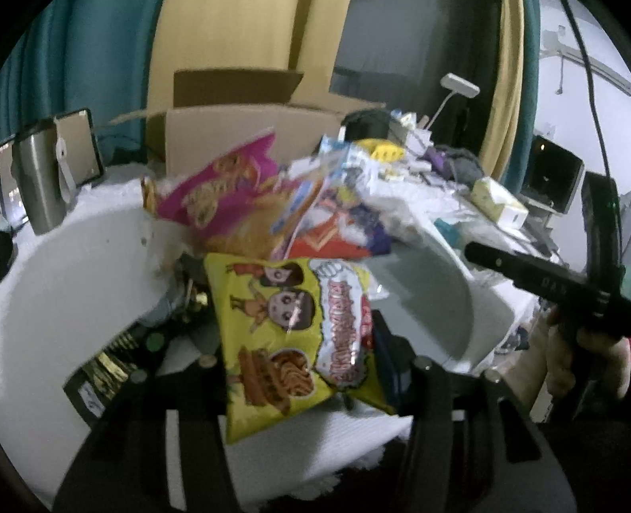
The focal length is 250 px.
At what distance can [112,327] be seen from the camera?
0.13 metres

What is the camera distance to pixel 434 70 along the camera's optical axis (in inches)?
28.01

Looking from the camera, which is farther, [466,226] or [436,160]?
[436,160]

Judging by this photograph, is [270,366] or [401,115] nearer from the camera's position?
[270,366]

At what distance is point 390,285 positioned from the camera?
0.699 ft

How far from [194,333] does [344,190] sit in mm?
199

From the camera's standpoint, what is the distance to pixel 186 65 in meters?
0.32

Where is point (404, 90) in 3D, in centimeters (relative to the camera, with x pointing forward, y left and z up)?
(75.1, -35.1, 64.9)

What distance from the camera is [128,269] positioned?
0.18 metres

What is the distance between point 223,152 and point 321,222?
18.1 cm

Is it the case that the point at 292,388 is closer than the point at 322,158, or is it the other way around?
the point at 292,388

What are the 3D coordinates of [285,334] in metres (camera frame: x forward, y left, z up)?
(0.087, 0.011, -0.029)

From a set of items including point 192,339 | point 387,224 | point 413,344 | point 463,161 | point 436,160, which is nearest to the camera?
point 192,339

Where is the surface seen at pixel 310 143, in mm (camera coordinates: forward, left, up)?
(333, 8, 166)

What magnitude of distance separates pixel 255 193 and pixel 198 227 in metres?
0.05

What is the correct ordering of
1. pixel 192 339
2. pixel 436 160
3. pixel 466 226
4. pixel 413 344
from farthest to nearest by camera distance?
pixel 436 160 → pixel 466 226 → pixel 413 344 → pixel 192 339

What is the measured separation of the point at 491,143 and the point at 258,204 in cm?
115.6

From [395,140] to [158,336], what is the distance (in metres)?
0.69

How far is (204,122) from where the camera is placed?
0.24 m

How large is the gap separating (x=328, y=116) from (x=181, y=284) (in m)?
0.32

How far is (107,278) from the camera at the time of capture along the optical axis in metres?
0.16

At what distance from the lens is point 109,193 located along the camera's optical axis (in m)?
0.28

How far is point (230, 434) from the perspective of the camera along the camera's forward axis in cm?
6.2
